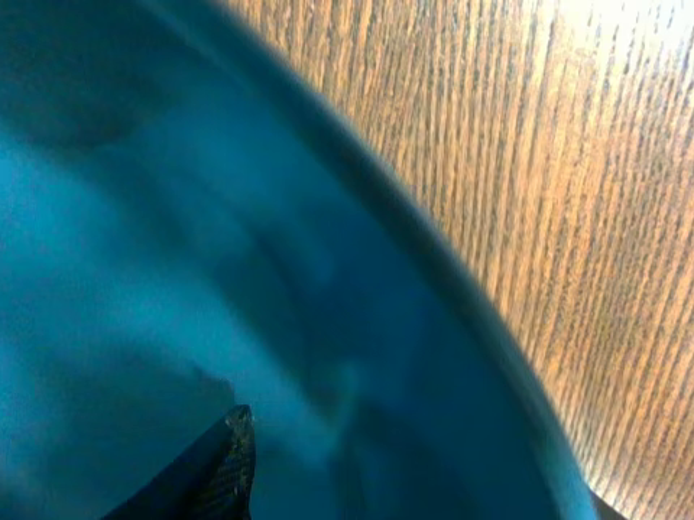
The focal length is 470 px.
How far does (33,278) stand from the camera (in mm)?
98

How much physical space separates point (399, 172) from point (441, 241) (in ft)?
0.054

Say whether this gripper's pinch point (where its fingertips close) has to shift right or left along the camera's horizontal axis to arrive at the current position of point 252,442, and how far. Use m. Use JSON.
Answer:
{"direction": "left", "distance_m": 0.020}

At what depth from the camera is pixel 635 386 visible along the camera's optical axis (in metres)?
0.106

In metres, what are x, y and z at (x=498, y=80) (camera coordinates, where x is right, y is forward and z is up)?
(0.027, 0.082, 0.032)

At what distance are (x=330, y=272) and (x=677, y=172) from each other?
0.224 ft

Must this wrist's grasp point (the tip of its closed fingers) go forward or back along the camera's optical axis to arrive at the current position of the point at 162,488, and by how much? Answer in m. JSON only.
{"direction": "back", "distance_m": 0.032}

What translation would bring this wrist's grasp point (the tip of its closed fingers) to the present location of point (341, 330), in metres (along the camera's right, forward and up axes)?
(-0.002, 0.002, 0.020)

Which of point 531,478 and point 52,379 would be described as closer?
point 531,478

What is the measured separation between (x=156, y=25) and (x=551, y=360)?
0.340 ft

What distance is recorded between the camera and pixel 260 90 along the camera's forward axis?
0.273ft

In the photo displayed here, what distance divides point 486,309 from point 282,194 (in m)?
0.049

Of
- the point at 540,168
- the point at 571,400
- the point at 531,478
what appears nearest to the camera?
the point at 531,478

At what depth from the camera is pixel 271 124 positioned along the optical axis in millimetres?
84

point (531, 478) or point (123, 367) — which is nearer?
point (531, 478)

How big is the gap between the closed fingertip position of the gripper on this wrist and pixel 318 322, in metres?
0.023

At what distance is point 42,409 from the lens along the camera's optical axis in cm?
11.2

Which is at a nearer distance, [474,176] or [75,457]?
[474,176]

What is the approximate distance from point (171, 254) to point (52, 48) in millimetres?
41

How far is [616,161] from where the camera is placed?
0.284 feet

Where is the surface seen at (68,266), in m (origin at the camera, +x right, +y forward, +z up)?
(-0.057, 0.097, -0.001)

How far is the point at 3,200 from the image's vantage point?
9.1 centimetres

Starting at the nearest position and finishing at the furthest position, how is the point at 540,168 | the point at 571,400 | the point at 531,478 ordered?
1. the point at 531,478
2. the point at 540,168
3. the point at 571,400

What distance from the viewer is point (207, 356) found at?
0.102 metres

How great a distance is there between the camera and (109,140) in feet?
0.280

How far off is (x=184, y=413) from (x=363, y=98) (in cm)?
8.0

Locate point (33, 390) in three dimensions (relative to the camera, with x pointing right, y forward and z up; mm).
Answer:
(-73, 109, -30)
